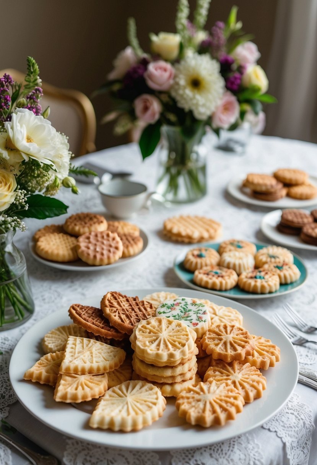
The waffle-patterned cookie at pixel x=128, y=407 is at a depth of 0.75 meters.
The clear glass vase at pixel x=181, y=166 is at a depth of 1.26 meters.
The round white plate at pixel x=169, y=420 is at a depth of 0.76 meters.
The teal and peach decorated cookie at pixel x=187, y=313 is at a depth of 0.85 meters.
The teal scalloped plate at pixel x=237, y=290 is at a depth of 1.00 meters.
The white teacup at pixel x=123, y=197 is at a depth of 1.17 meters.
